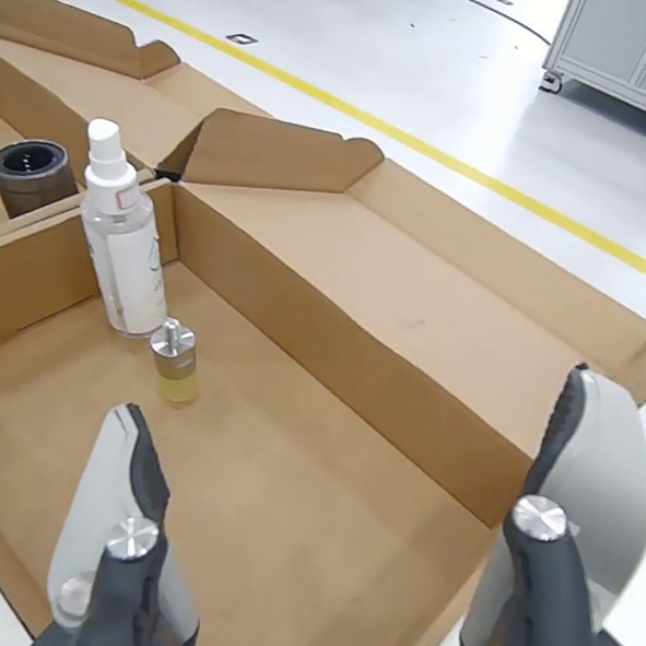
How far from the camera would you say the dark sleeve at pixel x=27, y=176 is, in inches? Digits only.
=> 13.4
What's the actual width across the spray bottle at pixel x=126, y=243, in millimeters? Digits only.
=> 40
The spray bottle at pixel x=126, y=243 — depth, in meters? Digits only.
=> 0.304
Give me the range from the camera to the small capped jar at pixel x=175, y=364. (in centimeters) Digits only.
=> 31.0
